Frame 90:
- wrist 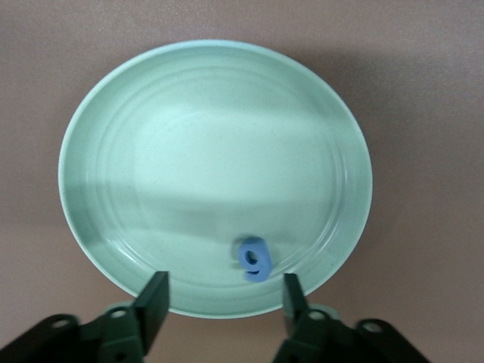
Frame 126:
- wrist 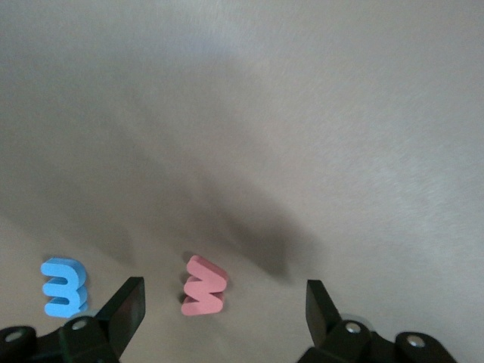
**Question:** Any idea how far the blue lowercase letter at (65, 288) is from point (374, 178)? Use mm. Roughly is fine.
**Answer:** 190 mm.

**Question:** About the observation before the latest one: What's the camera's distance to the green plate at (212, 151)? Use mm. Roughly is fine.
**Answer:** 195 mm.

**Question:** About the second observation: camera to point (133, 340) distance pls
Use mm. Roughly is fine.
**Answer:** 188 mm.

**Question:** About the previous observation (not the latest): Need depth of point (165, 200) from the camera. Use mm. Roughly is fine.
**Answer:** 210 mm.

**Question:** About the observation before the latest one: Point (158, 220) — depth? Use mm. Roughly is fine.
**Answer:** 217 mm.

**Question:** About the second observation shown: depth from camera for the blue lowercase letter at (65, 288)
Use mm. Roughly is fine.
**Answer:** 176 mm.

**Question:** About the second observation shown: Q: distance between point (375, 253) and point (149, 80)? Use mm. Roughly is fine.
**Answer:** 152 mm.

